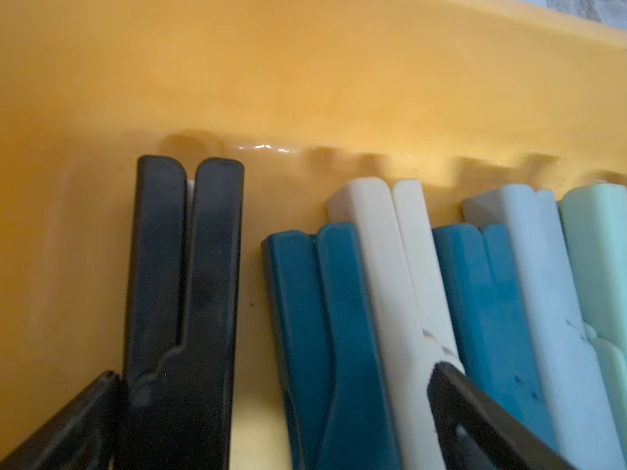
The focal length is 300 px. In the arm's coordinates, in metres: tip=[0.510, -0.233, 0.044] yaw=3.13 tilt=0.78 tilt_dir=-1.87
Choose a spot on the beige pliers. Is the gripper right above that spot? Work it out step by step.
Beige pliers: pixel (395, 267)
Spot straight below the gripper: (255, 370)
Gap right in the image ≈ 0.043 m
Gap up in the image ≈ 0.033 m
Image right, in the arm's axes = (cos(yaw), sin(yaw)) = (cos(3.13), sin(3.13)) = (-1.000, 0.012)
Image up, in the arm's axes = (-sin(yaw), cos(yaw)) = (-0.012, -1.000)
Move = gap right · image right + gap up · image up = 0.043 · (-1.000, 0.012) + 0.033 · (-0.012, -1.000) = (-0.043, -0.032) m
Goal = tip + move = (0.510, -0.233) + (-0.043, -0.032) = (0.467, -0.265) m
Distance to move = √((-0.043)² + (-0.032)²) = 0.054 m
Lined up (within 0.02 m)? 0.054 ≥ 0.02, so no
